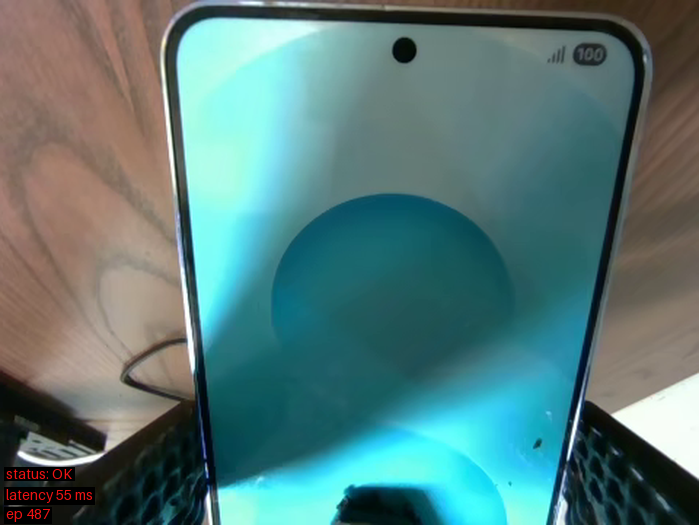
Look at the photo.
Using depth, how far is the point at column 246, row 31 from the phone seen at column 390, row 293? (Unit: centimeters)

About 4.5 cm

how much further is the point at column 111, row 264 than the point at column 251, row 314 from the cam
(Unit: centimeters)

About 19.3 cm

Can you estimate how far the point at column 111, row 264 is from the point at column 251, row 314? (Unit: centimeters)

About 22.6 cm

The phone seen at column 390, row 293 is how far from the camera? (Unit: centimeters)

About 7.9 cm

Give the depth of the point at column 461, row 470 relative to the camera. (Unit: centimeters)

About 8.8 cm

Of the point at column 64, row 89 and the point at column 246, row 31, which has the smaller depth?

The point at column 246, row 31

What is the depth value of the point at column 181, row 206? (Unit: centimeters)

About 7.8 cm

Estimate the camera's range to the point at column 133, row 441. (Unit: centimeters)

About 7.2 cm

